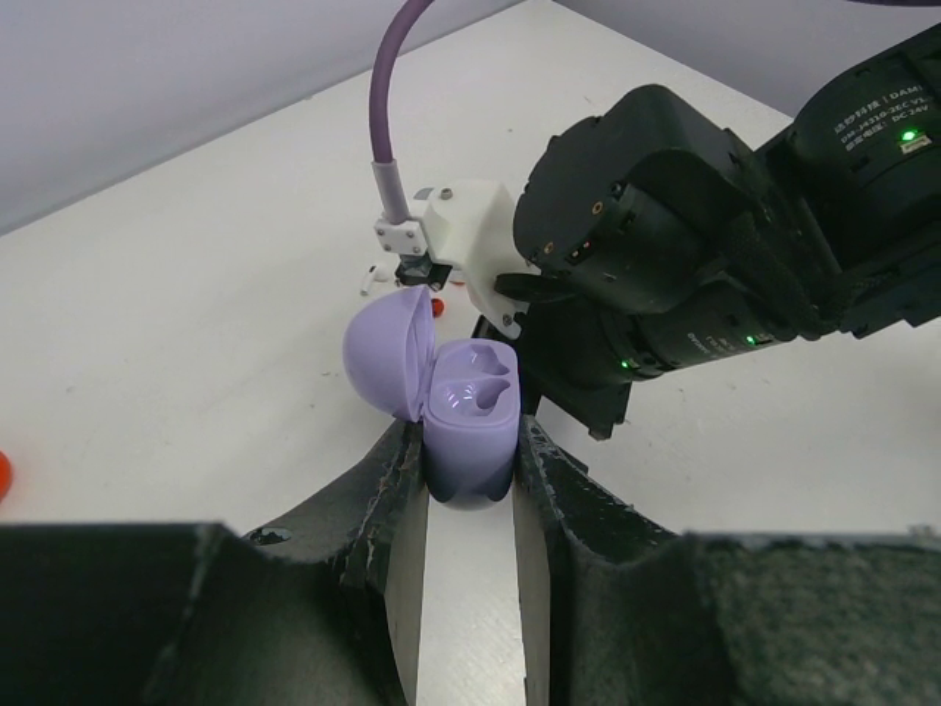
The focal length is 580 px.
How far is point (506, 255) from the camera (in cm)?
27.3
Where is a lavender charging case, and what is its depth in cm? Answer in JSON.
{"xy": [462, 390], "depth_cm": 12.5}
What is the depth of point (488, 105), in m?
0.632
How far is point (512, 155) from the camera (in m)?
0.584
